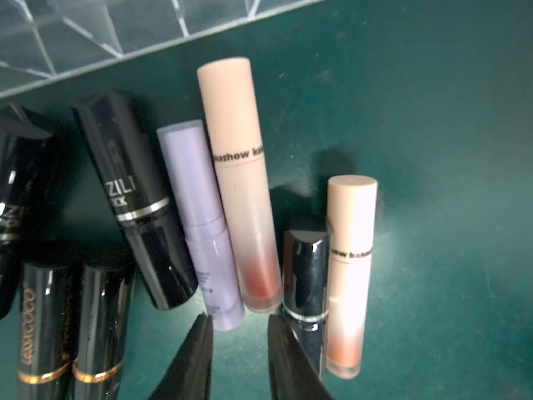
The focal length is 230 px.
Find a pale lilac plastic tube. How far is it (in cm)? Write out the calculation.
Location: (201, 225)
Edge pixels: (178, 123), (232, 329)
Size in the image = √((232 − 178)² + (329 − 123)²) = 213 px
True size ≈ 8.1 cm
Depth = focal length × true size / size in the image = 230 × 8.1 / 213 = 8.7 cm
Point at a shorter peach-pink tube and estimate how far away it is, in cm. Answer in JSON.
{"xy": [349, 276], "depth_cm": 9.9}
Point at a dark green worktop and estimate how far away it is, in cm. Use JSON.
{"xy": [453, 158], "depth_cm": 10.7}
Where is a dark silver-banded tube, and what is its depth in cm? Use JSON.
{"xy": [304, 276], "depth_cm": 9.4}
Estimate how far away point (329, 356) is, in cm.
11.5
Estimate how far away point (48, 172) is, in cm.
8.2
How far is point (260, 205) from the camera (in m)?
0.089
